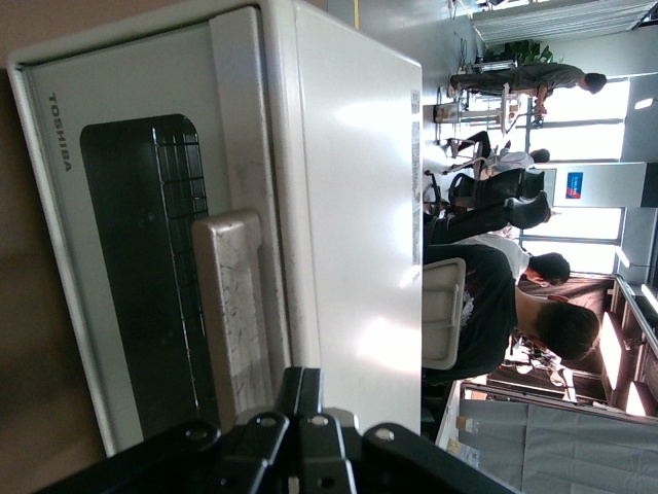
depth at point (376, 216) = 0.24 metres
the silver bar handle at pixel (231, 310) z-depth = 0.15 metres
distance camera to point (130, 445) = 0.28 metres
